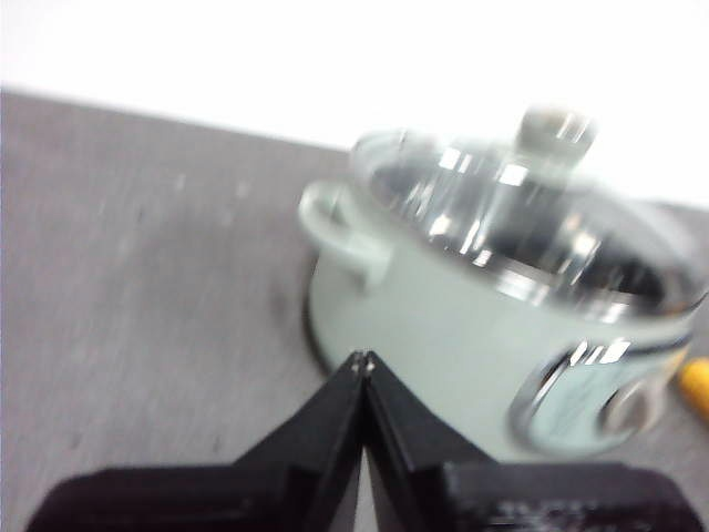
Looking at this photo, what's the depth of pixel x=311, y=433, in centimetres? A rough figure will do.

Approx. 9 cm

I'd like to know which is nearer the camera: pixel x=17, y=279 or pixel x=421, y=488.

Pixel x=421, y=488

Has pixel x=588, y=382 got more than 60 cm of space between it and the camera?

No

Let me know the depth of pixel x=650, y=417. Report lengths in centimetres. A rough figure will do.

Approx. 27 cm

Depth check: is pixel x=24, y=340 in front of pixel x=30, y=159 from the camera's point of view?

Yes

